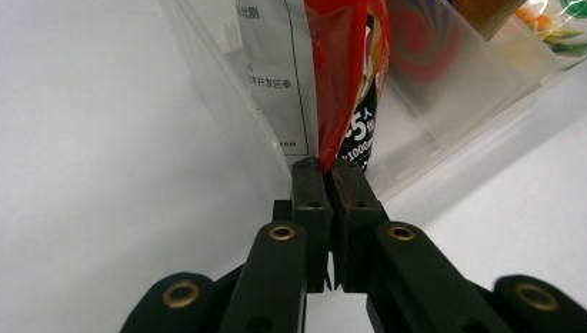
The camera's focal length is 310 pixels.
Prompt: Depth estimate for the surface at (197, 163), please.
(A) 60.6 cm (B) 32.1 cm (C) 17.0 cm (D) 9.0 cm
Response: C

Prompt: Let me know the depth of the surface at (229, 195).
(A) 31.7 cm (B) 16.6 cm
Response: B

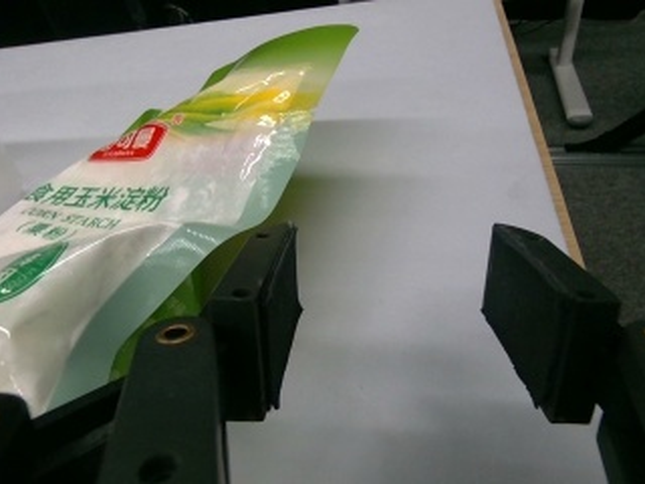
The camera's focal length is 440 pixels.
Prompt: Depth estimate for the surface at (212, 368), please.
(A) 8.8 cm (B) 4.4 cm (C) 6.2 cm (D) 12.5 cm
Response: C

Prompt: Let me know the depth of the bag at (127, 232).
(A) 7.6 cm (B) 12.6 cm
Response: B

